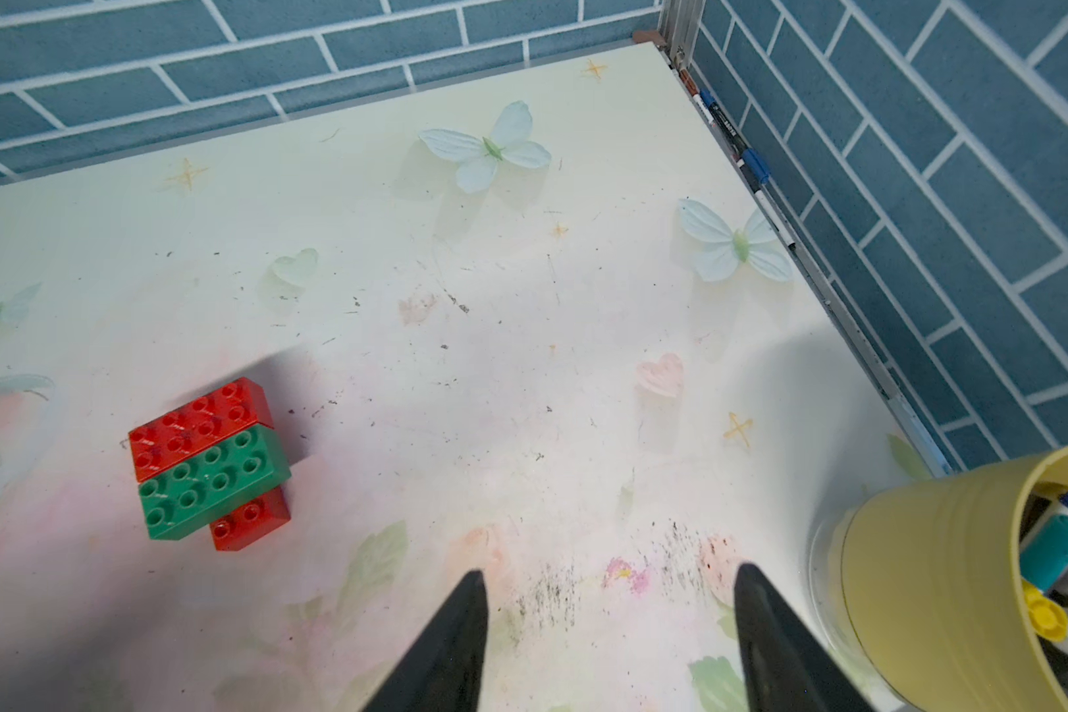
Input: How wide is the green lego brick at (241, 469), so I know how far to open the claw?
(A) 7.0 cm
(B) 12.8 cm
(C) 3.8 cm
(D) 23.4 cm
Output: C
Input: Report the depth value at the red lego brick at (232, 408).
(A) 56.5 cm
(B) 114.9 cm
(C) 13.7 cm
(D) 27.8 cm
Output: D
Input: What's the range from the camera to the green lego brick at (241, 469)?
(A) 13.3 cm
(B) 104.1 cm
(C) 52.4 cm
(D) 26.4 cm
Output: D
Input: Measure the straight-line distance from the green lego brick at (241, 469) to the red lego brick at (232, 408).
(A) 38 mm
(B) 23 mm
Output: A
